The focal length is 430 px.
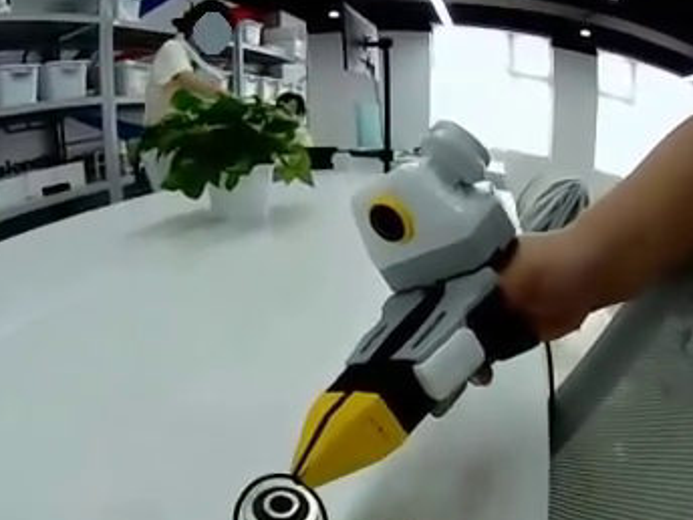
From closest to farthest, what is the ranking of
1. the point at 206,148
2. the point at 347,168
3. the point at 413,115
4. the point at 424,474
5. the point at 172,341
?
1. the point at 424,474
2. the point at 172,341
3. the point at 206,148
4. the point at 347,168
5. the point at 413,115

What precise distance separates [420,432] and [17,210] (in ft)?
7.445

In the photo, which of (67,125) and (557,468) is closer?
(557,468)

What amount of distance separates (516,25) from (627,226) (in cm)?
582.8

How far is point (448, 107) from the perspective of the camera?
521.9 centimetres

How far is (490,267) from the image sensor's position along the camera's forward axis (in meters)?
0.216

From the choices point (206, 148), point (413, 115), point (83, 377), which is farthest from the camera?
point (413, 115)

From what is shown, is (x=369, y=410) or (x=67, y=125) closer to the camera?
(x=369, y=410)

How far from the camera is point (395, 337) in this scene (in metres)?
0.228

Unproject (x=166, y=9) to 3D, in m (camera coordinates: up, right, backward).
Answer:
(2.311, -1.433, -3.055)

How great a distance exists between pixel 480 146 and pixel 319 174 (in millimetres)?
1665

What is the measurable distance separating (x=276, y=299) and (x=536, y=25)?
5.829m

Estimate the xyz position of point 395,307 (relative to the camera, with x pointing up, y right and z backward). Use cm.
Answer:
(-2.7, 2.9, -25.2)

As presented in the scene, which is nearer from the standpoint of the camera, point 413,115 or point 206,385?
point 206,385

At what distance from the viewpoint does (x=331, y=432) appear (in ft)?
0.565

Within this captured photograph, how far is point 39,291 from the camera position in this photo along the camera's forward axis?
524 mm

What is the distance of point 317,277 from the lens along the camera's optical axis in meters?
0.599

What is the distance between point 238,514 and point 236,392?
0.132 metres

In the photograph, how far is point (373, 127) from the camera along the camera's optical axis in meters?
2.197

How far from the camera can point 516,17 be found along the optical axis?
4.632 metres

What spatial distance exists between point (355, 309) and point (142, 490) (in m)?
0.328

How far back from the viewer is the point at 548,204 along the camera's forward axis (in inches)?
43.01

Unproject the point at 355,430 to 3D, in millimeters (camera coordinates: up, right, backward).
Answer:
(-71, 5, -169)
